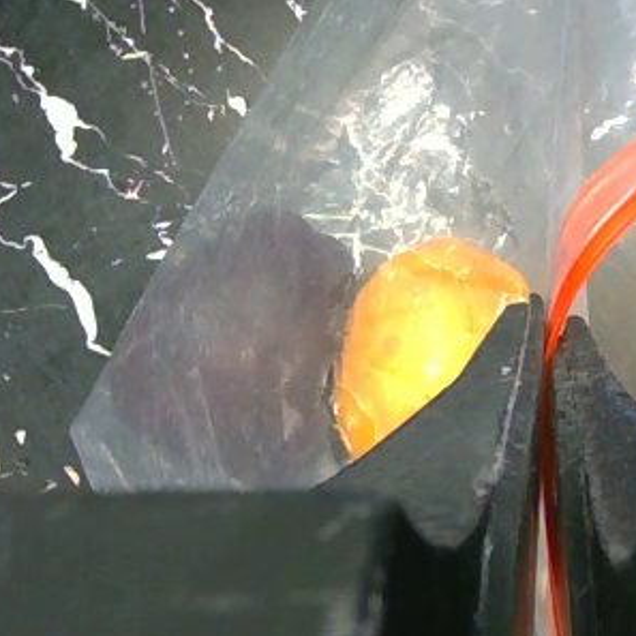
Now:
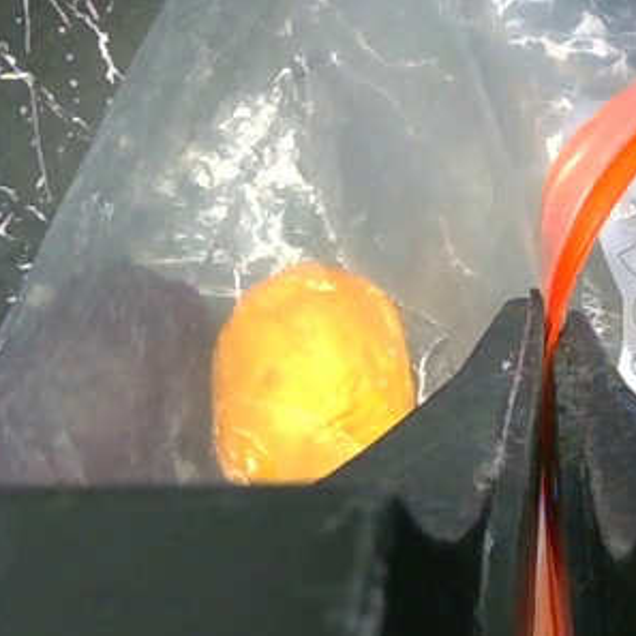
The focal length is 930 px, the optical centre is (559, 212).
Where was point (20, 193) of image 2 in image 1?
[148, 160]
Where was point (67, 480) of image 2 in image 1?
[213, 418]
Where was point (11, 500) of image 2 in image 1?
on the gripper
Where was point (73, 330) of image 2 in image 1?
[207, 281]
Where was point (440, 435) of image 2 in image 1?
on the gripper
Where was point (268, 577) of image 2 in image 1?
on the gripper
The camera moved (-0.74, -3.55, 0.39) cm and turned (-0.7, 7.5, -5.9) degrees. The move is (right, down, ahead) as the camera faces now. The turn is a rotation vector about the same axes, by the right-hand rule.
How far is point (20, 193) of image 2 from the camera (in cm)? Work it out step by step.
Match in image 1: (148, 160)
Lens distortion: small
With the camera's turn undone = (148, 160) rotated by (0.7, -7.5, 5.9) degrees = (1, 93)
Parallax in y = 93 - 193 = -100 px
Pixels from centre = 93 - 212 = -119 px
Depth = (focal length * move down - pixels from centre * move ahead) / parallax = (930 * (-3.55) - (-119) * 0.39) / (-100) = (-3301.5 - (-46.41)) / (-100) = -3255.09 / (-100) = 32.6 cm
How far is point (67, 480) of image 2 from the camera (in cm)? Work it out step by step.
Match in image 1: (213, 418)
Lens distortion: small
With the camera's turn undone = (213, 418) rotated by (0.7, -7.5, 5.9) degrees = (47, 373)
Parallax in y = 373 - 480 = -107 px
Pixels from centre = 373 - 212 = 161 px
Depth = (focal length * move down - pixels from centre * move ahead) / parallax = (930 * (-3.55) - 161 * 0.39) / (-107) = (-3301.5 - 62.79) / (-107) = -3364.29 / (-107) = 31.4 cm
